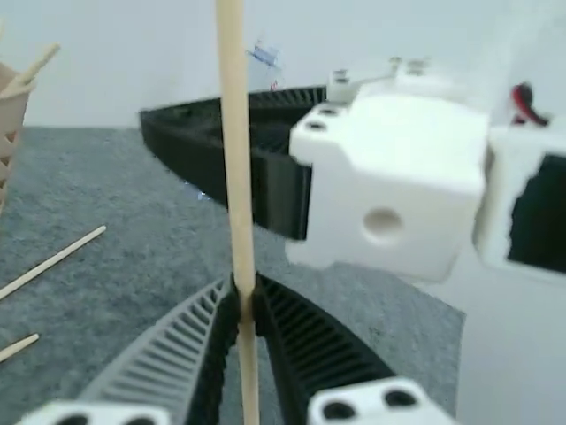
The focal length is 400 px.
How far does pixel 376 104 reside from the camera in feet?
0.443

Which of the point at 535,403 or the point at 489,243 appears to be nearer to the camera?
the point at 489,243

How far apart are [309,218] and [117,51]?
1.868ft

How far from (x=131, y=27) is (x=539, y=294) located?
0.795 metres

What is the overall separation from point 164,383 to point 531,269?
9.7cm

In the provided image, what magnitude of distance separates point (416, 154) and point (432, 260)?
30 millimetres

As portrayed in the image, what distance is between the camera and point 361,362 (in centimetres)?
8.7

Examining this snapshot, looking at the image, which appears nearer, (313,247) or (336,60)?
(313,247)

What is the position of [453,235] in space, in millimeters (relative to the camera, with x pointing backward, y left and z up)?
(-109, -49, -8)

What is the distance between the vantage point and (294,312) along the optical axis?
0.347 ft

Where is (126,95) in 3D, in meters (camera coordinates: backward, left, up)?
(-0.619, 0.227, 0.172)

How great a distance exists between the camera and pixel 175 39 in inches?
26.06

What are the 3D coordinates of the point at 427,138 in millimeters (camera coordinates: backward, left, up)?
(-118, -45, 20)

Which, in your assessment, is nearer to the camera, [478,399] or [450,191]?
[450,191]

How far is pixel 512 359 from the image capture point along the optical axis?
75.7 centimetres

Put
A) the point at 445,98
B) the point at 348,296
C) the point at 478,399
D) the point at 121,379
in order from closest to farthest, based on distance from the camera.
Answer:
the point at 121,379 < the point at 445,98 < the point at 348,296 < the point at 478,399

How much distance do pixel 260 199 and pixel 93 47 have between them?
1.763ft

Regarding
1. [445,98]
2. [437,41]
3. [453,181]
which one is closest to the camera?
[453,181]

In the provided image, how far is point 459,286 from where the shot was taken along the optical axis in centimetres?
74.7

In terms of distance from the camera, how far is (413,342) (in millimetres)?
423

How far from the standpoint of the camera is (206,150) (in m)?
0.143

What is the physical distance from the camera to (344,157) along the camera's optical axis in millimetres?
111

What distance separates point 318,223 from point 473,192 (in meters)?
0.042
